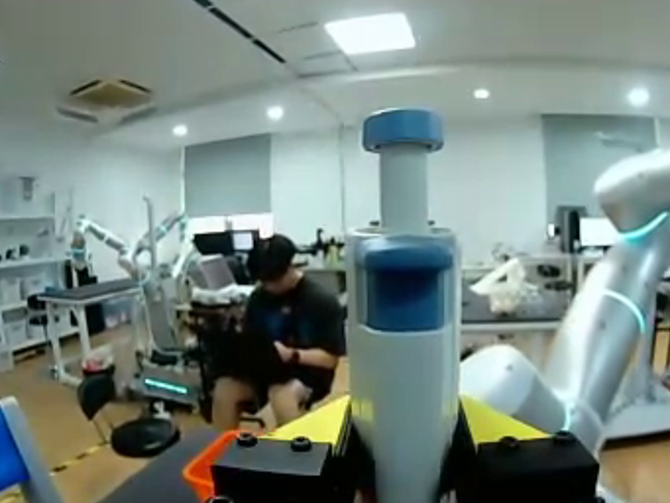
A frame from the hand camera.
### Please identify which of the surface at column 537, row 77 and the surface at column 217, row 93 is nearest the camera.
the surface at column 537, row 77

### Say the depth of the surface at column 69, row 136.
4.29 m

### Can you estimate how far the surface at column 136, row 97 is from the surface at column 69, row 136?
1.33 m

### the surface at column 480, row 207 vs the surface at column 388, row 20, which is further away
the surface at column 480, row 207

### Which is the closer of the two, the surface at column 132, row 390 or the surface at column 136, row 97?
the surface at column 132, row 390

